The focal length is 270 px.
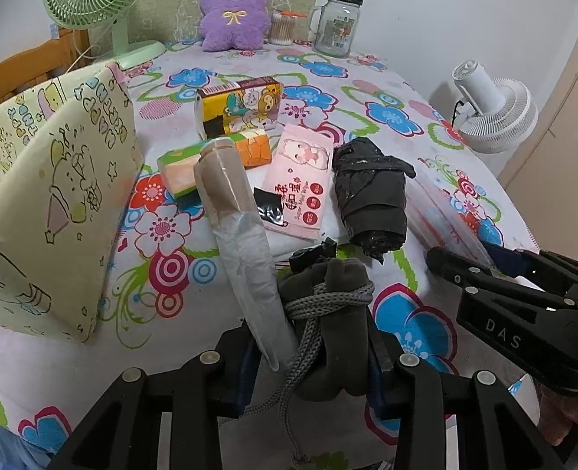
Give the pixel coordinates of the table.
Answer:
[234,79]

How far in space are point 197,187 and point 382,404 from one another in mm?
101

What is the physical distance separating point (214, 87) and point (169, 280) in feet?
0.509

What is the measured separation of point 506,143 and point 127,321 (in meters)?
0.829

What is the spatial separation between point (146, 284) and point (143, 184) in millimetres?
87

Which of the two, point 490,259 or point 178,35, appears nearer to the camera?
point 490,259

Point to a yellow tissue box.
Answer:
(239, 109)

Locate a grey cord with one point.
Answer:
(326, 300)

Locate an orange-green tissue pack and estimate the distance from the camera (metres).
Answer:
(253, 149), 0.167 metres

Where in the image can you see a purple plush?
(234, 9)

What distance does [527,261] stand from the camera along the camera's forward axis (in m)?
0.131

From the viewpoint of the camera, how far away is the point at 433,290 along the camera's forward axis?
0.528 feet

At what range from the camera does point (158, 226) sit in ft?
0.546

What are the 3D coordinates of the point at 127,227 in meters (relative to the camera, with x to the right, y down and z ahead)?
(-0.114, -0.006, 0.163)

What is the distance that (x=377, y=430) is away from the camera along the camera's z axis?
106 millimetres

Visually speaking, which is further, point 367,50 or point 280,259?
point 367,50

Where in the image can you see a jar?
[339, 18]

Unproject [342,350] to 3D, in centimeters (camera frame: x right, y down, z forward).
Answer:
(1.7, 3.8, 8.1)

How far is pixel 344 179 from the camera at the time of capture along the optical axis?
15.9 centimetres

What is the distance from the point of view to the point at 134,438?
0.044 meters

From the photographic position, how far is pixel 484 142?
562mm

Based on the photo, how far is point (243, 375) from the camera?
7.5cm

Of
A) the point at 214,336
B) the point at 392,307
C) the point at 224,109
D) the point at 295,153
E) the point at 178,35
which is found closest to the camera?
the point at 214,336
